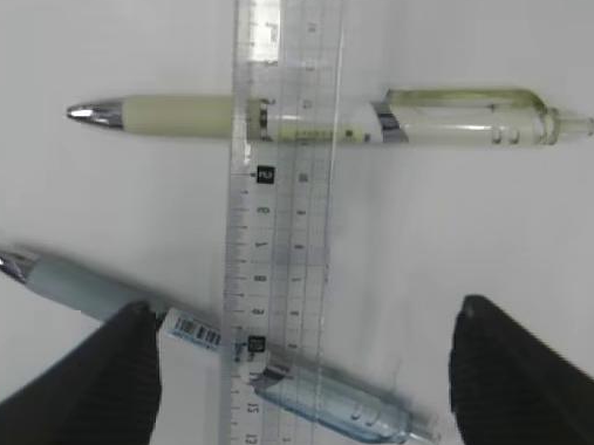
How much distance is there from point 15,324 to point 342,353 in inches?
4.02

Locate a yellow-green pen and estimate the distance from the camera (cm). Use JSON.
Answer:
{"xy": [189, 116], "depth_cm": 16.1}

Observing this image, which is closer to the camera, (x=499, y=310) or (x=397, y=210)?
(x=499, y=310)

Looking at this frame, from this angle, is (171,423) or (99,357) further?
(171,423)

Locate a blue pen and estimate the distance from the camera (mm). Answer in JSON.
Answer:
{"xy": [329, 398], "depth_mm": 180}

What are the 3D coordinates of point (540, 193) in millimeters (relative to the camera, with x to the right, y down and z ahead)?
(75, -9, 175)

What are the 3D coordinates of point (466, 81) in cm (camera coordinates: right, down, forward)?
(5.0, -4.1, 16.6)

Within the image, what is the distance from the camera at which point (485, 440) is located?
0.104 m

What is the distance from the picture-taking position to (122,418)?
100mm

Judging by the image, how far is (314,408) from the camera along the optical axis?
0.180 m

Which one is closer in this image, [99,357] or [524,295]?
[99,357]

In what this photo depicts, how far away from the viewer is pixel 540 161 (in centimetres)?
17.3

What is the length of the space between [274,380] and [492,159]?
3.69 inches

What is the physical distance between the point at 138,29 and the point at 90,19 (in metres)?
0.013

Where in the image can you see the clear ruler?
(282,170)

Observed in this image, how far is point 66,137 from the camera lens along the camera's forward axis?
17.0 cm

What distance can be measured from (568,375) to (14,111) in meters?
0.156

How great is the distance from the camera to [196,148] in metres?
0.171

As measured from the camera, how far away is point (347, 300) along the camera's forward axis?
18.3 centimetres

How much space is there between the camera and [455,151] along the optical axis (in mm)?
172
